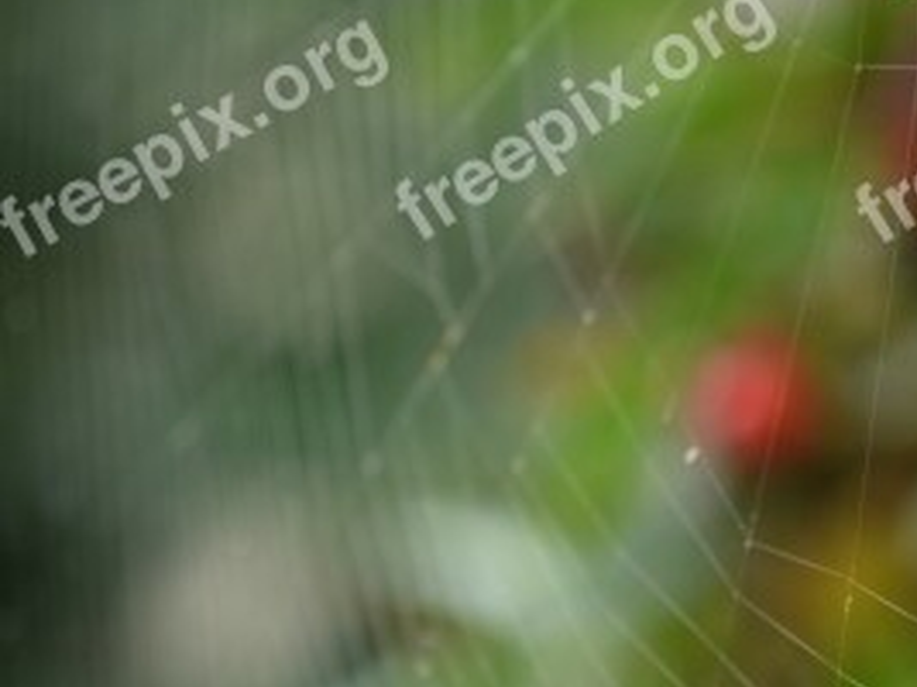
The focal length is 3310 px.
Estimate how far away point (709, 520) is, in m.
0.29
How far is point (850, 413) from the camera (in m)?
0.28
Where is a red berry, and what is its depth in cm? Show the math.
Position in the image: (757, 403)
Edges: (709, 355), (808, 455)
Apparent size = sqrt((808 - 709)**2 + (455 - 355)**2) = 141 px
Physical size ~ 1.2 cm
Depth = focal length * physical size / apparent size = 3310 * 1.2 / 141 = 28.2 cm
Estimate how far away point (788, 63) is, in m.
0.29
